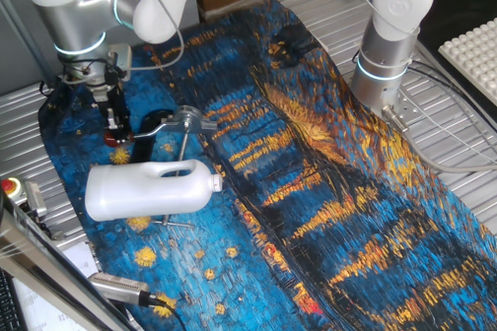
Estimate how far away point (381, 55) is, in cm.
104.5
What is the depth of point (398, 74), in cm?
110.0
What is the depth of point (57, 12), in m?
0.805
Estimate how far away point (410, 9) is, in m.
0.916
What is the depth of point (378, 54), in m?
1.047
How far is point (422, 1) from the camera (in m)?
0.897
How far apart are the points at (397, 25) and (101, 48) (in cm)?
61.3
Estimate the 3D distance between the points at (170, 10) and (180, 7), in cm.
2.6
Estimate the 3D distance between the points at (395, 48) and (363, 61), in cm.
10.1
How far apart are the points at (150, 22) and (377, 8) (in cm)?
46.0
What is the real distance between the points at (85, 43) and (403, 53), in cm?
67.9
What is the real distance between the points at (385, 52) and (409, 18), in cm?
11.1
